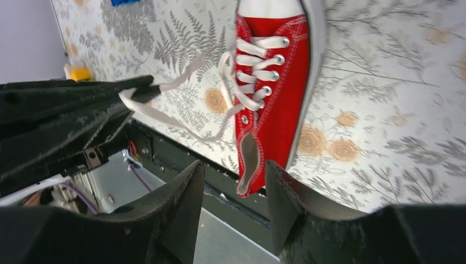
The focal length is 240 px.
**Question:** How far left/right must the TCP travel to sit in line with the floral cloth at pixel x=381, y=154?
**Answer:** Right by 15.5 cm

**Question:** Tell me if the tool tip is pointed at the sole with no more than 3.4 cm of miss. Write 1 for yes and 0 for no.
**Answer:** 0

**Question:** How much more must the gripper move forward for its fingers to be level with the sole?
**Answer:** 12.0 cm

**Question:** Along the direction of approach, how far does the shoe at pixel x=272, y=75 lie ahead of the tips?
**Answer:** 10.9 cm

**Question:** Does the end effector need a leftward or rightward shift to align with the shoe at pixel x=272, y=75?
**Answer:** Right

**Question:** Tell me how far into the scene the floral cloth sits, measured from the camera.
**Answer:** 24.9 cm

